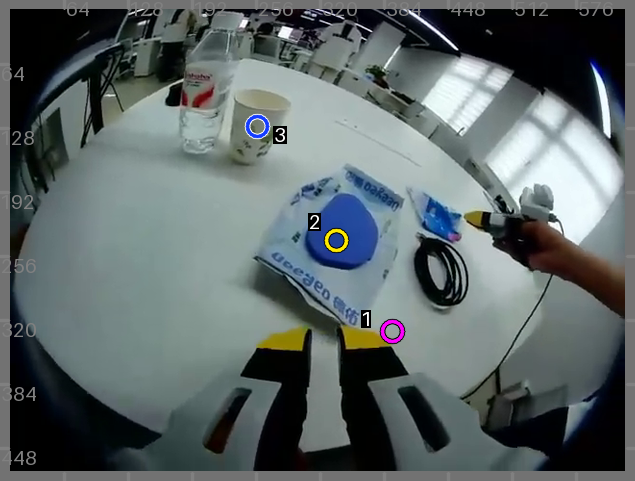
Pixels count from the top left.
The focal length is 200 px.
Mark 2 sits 210 millimeters from the camera.
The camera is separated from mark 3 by 181 millimeters.
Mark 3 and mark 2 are 148 millimeters apart.
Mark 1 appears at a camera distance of 188 millimeters.
